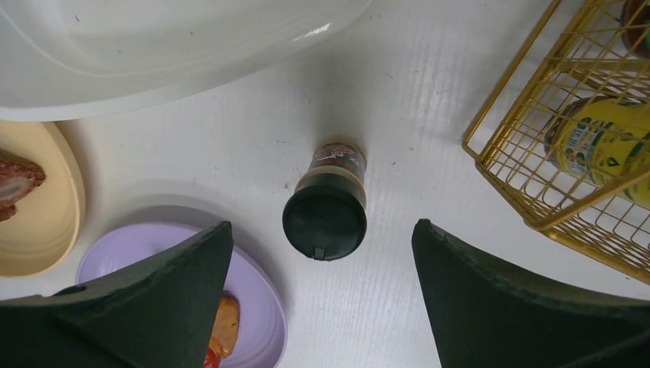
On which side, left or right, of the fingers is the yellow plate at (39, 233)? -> Left
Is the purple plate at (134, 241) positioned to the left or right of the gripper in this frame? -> Left
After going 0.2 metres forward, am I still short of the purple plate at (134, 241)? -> No
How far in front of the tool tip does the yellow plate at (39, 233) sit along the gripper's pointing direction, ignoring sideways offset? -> 3.2 inches
